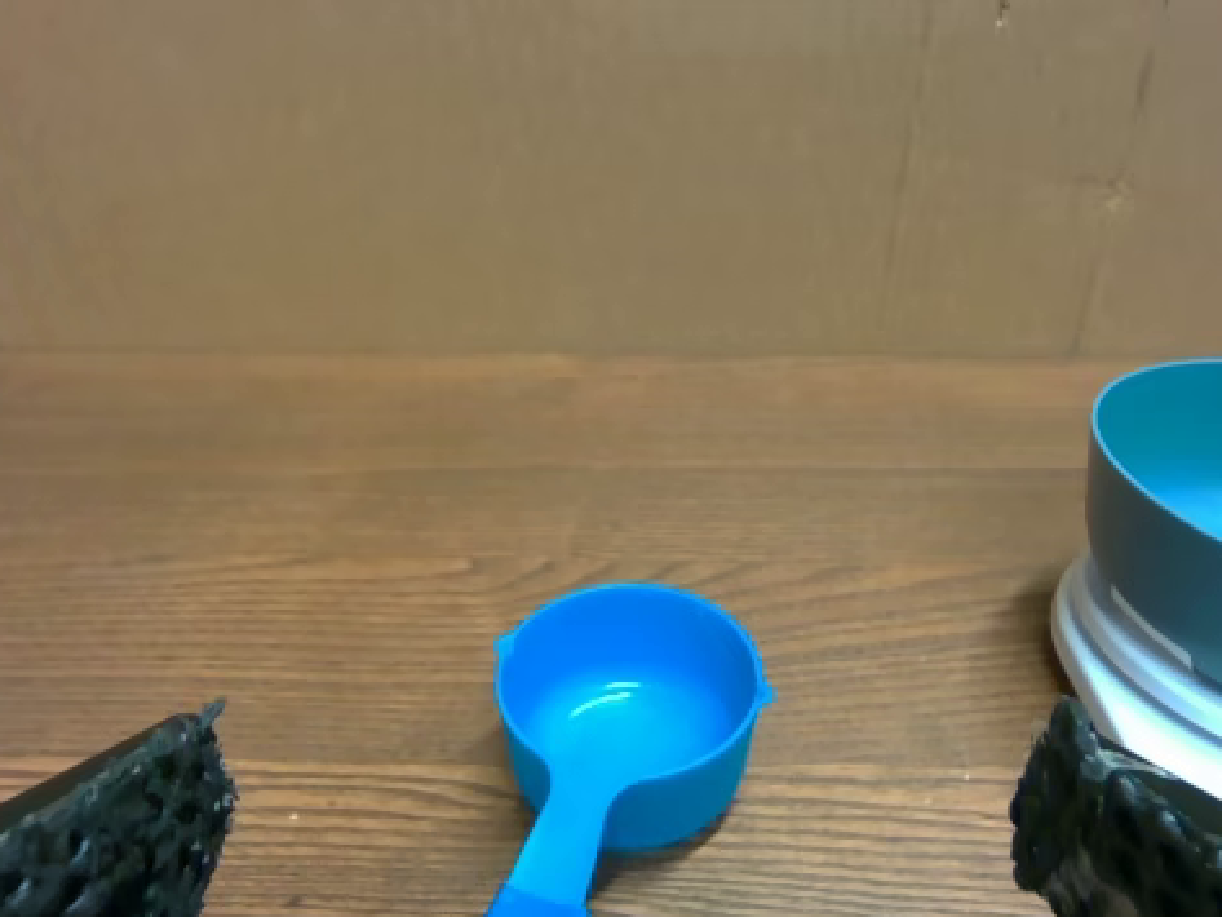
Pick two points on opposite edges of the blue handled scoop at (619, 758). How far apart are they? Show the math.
True size ≈ 7.1 cm
Edges: (510, 754), (745, 764)
Size in the image = √((745 - 510)² + (764 - 754)²) = 235 px
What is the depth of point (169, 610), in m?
0.369
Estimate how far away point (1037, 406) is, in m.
0.541
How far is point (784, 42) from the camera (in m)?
0.514
